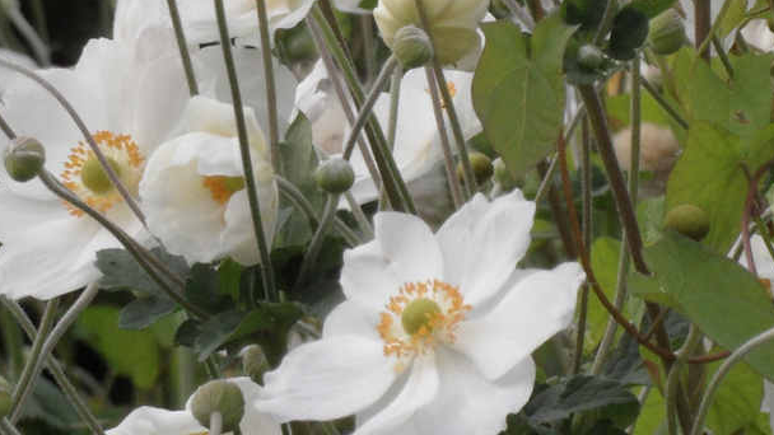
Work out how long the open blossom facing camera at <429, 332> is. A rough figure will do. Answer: About 7 cm
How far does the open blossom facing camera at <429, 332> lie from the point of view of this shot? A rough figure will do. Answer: About 59 cm
